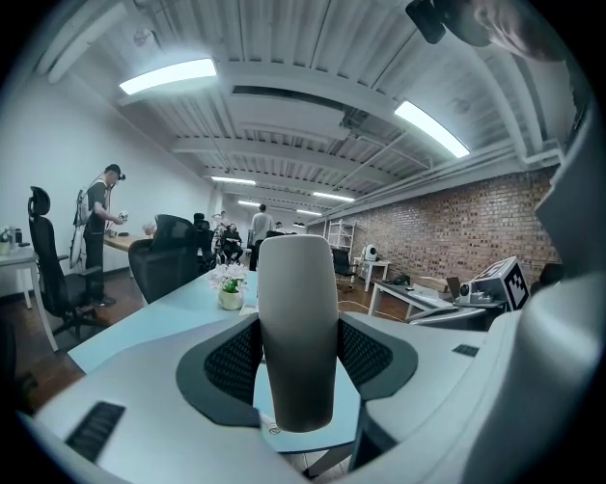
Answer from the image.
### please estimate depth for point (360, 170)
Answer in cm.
Its depth is about 323.7 cm.

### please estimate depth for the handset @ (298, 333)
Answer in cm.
Its depth is about 8.4 cm.

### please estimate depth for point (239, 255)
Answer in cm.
Its depth is about 390.4 cm.

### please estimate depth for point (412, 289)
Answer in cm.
Its depth is about 121.7 cm.

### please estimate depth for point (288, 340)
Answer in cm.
Its depth is about 8.4 cm.

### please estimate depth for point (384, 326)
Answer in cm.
Its depth is about 6.3 cm.

